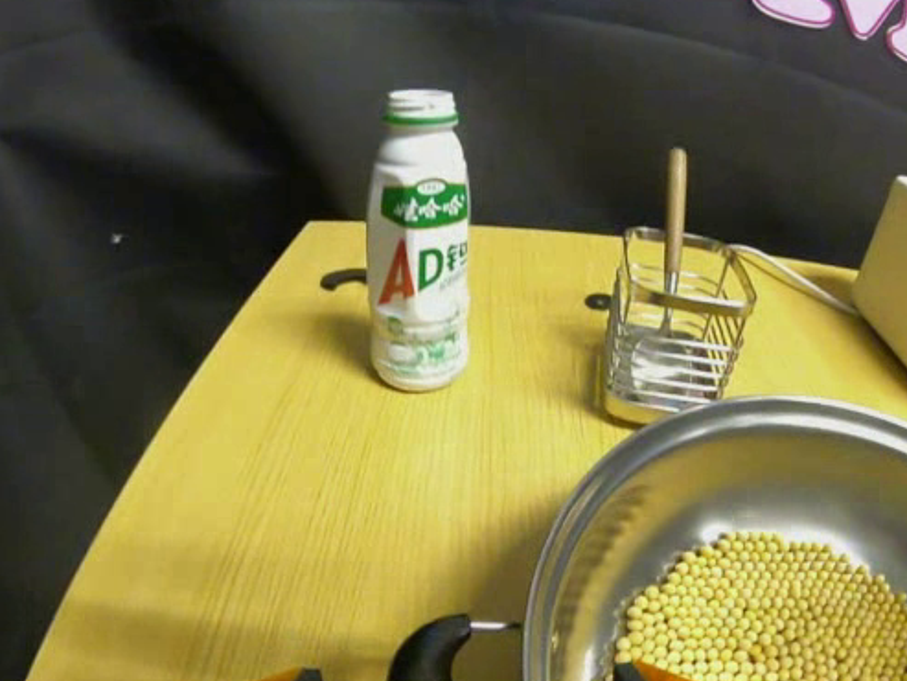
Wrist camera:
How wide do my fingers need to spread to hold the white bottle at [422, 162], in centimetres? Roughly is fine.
It's about 6 cm across.
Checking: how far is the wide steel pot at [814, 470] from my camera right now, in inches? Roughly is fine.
The wide steel pot at [814, 470] sits about 10 in away.
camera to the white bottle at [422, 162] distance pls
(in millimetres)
Approximately 287 mm.
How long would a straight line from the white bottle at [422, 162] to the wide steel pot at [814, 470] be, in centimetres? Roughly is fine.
About 27 cm, straight-line.
